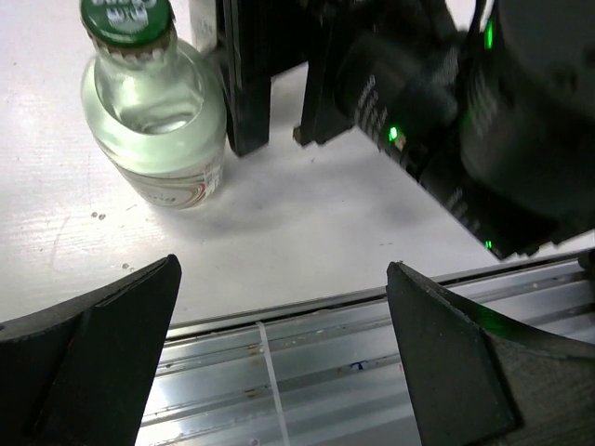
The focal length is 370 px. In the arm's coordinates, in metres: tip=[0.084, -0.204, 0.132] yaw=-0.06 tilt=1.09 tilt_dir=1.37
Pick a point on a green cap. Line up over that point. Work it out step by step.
Green cap: at (125, 23)
Going straight down, the gripper lands at: (243, 279)
Offset right in the picture ≈ -0.063 m
Offset up in the picture ≈ 0.077 m
Picture right, in the arm's axes = (cos(yaw), sin(yaw)) = (cos(-0.06), sin(-0.06)) = (0.998, -0.060)
Picture up, in the arm's axes = (-sin(yaw), cos(yaw)) = (0.060, 0.998)
Move = offset right × picture right + offset up × picture up = -0.063 × (0.998, -0.060) + 0.077 × (0.060, 0.998) = (-0.058, 0.081) m
New position = tip + move = (0.084, -0.204) + (-0.058, 0.081) = (0.026, -0.123) m
Distance to move = √((-0.058)² + 0.081²) = 0.100 m
Lined up before the move (within 0.02 m)? 0.100 ≥ 0.02, so no
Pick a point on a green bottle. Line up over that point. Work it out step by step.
Green bottle: at (152, 95)
Going straight down, the gripper lands at: (243, 279)
Offset right in the picture ≈ -0.056 m
Offset up in the picture ≈ 0.069 m
Picture right, in the arm's axes = (cos(yaw), sin(yaw)) = (cos(-0.06), sin(-0.06)) = (0.998, -0.060)
Picture up, in the arm's axes = (-sin(yaw), cos(yaw)) = (0.060, 0.998)
Move = offset right × picture right + offset up × picture up = -0.056 × (0.998, -0.060) + 0.069 × (0.060, 0.998) = (-0.052, 0.072) m
New position = tip + move = (0.084, -0.204) + (-0.052, 0.072) = (0.032, -0.132) m
Distance to move = √((-0.052)² + 0.072²) = 0.089 m
Lined up before the move (within 0.02 m)? 0.089 ≥ 0.02, so no
